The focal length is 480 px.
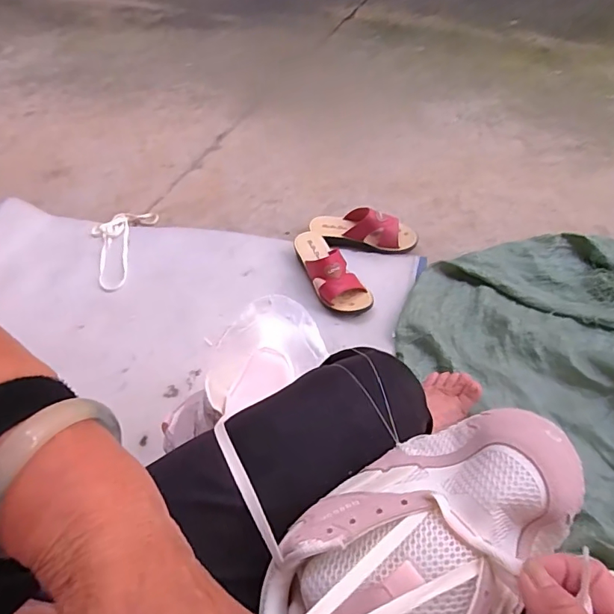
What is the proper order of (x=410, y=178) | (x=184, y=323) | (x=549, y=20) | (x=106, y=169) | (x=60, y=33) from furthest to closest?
(x=60, y=33), (x=549, y=20), (x=106, y=169), (x=410, y=178), (x=184, y=323)

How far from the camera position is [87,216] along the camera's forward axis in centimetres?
119.4

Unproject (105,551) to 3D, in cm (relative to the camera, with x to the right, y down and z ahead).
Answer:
(-6.9, 8.3, 16.2)

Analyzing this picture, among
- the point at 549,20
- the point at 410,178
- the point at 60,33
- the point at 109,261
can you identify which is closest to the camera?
the point at 109,261

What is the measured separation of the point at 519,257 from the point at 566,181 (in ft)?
1.046

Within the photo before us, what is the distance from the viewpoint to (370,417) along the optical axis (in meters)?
0.356

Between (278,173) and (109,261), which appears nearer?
(109,261)

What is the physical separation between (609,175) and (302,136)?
777 millimetres

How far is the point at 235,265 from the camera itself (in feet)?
3.350

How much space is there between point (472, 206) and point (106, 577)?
1.088m

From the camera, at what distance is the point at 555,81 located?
1.436m

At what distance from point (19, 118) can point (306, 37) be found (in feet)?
3.434

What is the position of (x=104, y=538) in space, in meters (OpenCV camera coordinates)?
(-0.070, 0.081, 0.166)

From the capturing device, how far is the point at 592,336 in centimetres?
85.8

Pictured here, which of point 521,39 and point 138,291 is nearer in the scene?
point 138,291

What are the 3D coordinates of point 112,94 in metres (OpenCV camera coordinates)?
(-0.638, -0.697, 1.564)

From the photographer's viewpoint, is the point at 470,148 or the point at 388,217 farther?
the point at 470,148

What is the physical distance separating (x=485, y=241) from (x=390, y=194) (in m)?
0.262

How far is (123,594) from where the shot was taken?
154mm

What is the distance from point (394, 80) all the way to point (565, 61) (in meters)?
0.534

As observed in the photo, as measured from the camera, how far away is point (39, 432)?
18.7 cm

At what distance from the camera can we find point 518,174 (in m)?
1.149

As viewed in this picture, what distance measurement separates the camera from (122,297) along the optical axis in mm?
1004
